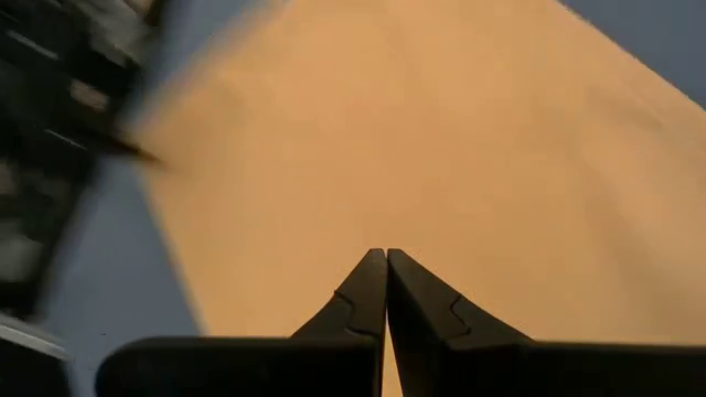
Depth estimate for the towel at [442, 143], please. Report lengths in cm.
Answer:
23.8 centimetres.
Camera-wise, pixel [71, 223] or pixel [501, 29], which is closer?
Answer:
Pixel [501, 29].
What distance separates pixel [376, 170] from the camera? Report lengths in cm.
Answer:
26.2 centimetres.
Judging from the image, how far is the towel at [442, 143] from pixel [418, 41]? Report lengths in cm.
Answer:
8.1 centimetres.
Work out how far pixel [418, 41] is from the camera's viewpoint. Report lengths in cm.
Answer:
25.8 centimetres.
